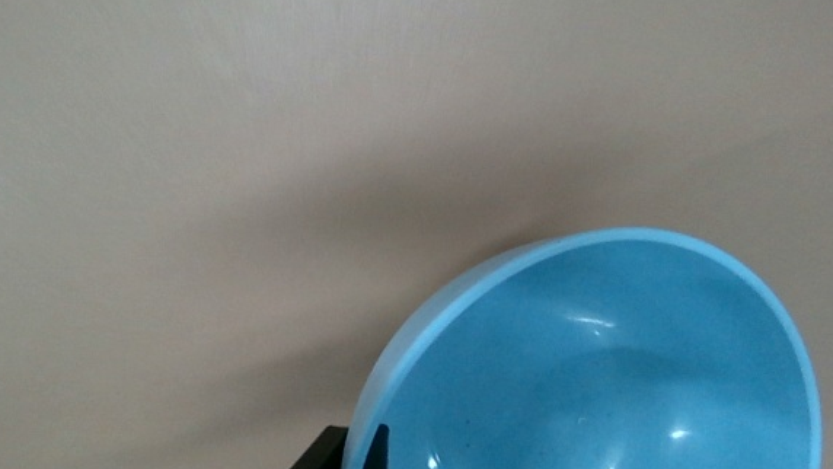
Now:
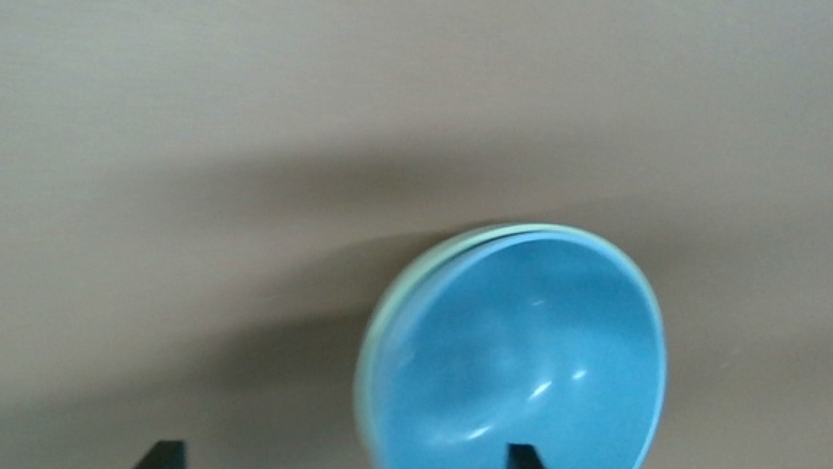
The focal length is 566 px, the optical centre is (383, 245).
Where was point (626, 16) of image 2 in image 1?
out of view
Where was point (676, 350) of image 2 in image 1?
out of view
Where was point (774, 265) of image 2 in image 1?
out of view
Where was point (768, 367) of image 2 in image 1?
out of view
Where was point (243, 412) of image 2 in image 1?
out of view
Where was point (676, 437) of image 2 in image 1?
out of view
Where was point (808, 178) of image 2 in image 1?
out of view
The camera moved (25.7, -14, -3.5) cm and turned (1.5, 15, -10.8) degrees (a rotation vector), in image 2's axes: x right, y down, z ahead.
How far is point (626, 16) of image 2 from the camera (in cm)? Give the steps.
In image 1: out of view, so can't triangulate
Estimated depth ≈ 25.6 cm
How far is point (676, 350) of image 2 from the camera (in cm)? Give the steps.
In image 1: out of view, so can't triangulate
Estimated depth ≈ 31.2 cm
